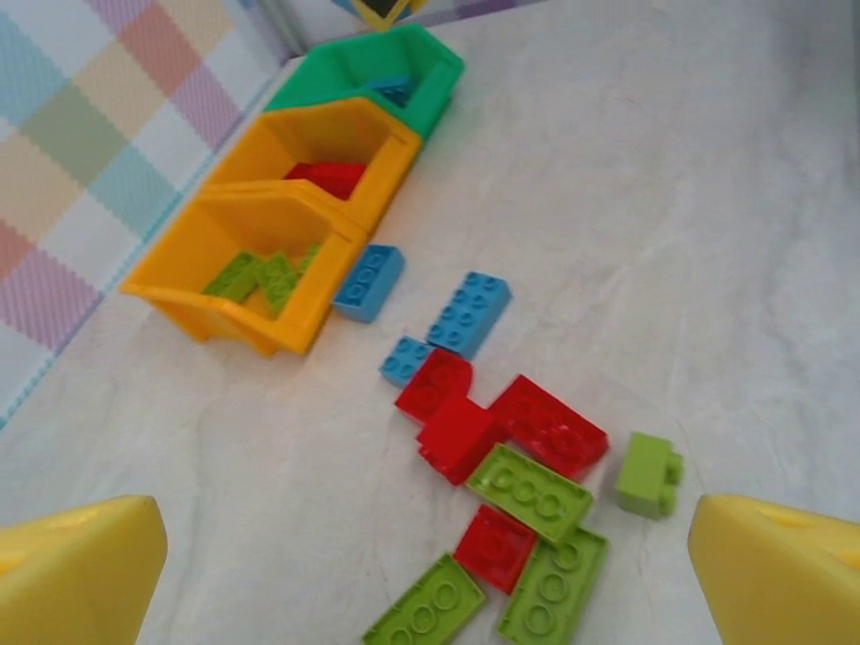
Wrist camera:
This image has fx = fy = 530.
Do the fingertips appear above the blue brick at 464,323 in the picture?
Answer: nope
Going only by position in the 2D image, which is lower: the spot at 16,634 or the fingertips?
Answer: the spot at 16,634
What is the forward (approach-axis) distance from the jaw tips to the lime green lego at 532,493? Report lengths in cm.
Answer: 14.5
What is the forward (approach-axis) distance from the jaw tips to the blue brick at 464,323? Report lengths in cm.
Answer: 25.2
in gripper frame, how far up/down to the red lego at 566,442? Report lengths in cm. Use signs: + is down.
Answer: 11.1
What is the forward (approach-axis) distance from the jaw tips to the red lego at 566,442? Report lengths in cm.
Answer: 16.1
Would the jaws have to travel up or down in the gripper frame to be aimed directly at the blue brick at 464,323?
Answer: down
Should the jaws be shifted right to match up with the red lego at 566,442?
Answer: yep
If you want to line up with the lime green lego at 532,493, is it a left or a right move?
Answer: right
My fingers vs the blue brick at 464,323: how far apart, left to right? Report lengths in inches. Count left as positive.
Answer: -1.1
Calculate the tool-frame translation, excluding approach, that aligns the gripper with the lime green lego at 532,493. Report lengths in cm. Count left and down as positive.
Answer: (-5.9, 13.2)
